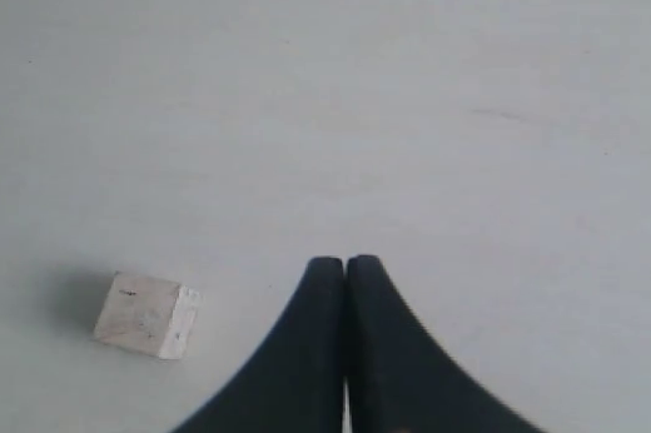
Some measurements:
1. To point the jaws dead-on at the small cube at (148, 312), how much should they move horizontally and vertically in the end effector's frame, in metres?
left 0.102 m, then down 0.136 m
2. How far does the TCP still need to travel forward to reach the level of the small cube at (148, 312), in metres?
0.181 m
